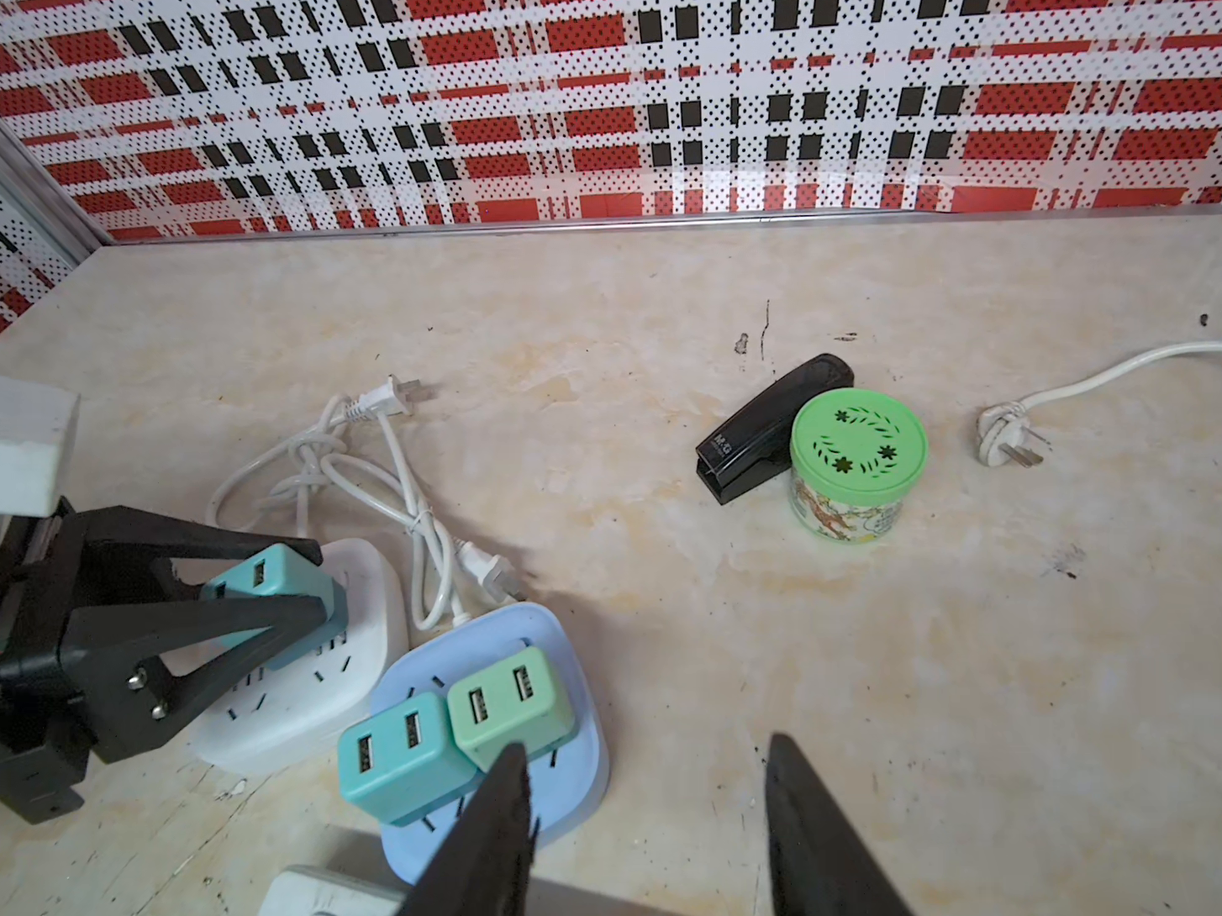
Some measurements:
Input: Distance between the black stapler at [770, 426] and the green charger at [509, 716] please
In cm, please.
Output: 19.7 cm
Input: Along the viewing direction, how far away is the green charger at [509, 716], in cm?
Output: 21.0 cm
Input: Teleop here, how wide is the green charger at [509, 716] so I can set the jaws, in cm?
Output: 4.3 cm
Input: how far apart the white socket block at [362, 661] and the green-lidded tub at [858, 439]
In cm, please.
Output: 27.4 cm
